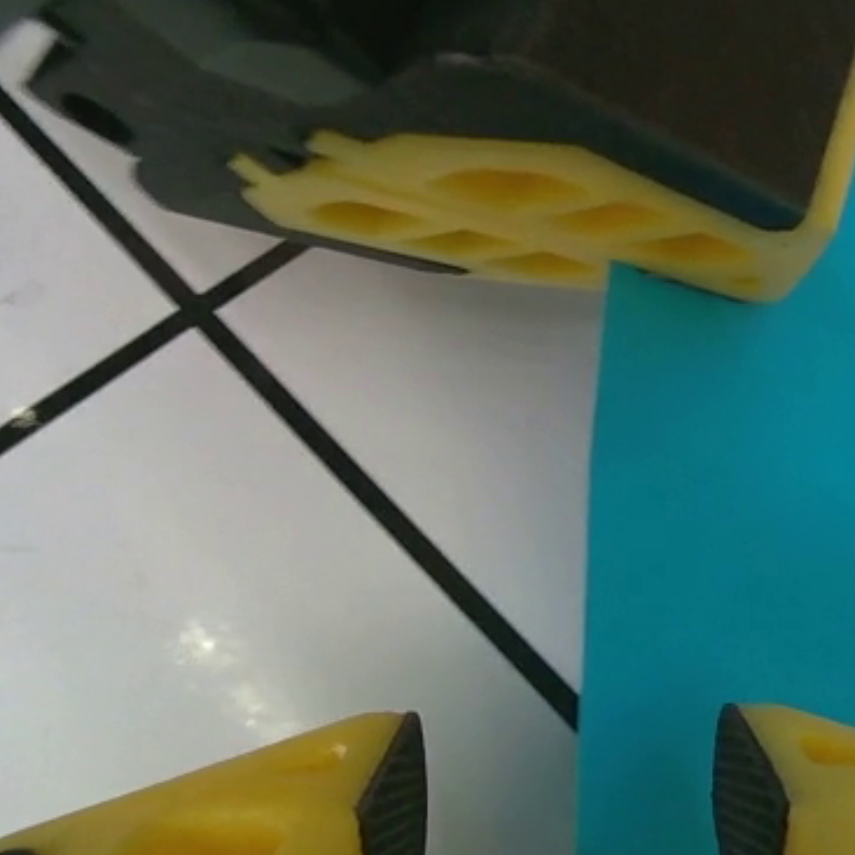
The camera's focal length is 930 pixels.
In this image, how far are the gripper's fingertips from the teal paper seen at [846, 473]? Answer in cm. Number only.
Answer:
7.2
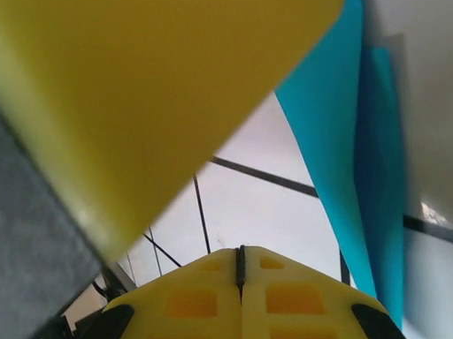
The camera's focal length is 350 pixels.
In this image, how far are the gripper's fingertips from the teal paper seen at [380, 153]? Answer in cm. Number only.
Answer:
4.9
